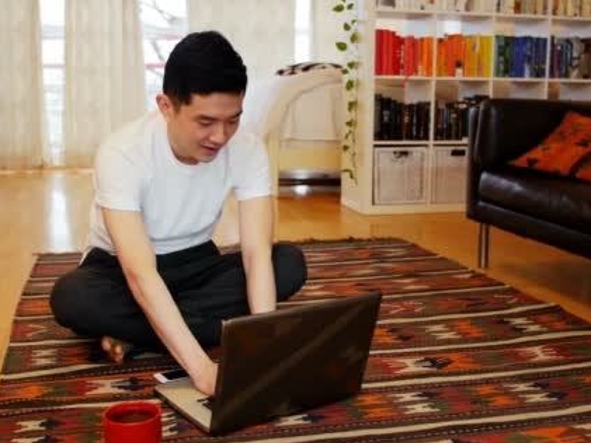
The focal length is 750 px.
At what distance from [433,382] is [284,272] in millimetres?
417

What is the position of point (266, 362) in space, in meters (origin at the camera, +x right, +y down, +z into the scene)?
(-0.05, 0.23, 1.20)

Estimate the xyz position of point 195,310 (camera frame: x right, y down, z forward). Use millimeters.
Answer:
(-219, 196, 1643)

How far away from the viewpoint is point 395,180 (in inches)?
153

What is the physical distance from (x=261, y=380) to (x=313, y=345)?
104 millimetres

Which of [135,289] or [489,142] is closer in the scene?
[135,289]

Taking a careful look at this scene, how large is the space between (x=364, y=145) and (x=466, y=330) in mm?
2054

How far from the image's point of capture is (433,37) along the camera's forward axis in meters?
3.79

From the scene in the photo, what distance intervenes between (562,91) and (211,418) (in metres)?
3.46

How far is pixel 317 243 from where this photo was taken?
3.02m

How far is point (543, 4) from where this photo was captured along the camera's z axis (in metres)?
3.91

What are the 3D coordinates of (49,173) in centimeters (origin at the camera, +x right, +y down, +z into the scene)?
(-177, -35, 539)

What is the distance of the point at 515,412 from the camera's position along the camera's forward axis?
55.5 inches

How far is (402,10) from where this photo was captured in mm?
3713

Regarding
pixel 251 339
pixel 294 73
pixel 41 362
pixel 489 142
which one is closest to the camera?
pixel 251 339

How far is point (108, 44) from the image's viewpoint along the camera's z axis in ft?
18.3

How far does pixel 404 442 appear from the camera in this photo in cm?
129

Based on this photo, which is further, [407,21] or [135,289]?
[407,21]

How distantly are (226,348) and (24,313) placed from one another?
3.66 ft

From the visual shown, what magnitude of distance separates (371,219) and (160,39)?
117 inches

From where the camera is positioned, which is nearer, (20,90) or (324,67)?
(324,67)

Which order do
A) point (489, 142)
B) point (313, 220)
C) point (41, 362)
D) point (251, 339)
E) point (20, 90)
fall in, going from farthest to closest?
point (20, 90) → point (313, 220) → point (489, 142) → point (41, 362) → point (251, 339)

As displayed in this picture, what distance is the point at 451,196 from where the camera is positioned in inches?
156
